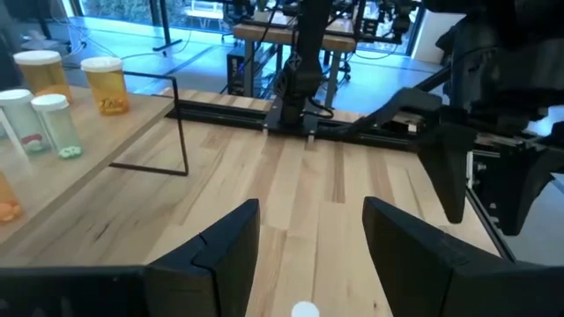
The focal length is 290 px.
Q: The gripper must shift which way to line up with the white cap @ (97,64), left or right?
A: For the white cap @ (97,64), it's left.
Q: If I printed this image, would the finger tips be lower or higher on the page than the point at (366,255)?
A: The finger tips are higher in the image.
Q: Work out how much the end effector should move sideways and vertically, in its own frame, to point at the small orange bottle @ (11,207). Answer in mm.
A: It's 227 millimetres left and 55 millimetres down.
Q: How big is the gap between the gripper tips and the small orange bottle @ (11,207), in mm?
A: Close to 255 millimetres.
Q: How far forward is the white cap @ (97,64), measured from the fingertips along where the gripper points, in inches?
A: About 10.7 inches.
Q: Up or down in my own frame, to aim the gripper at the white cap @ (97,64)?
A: Move the gripper up.
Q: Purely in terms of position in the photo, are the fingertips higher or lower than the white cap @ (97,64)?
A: In the photo, the fingertips appear lower than the white cap @ (97,64).
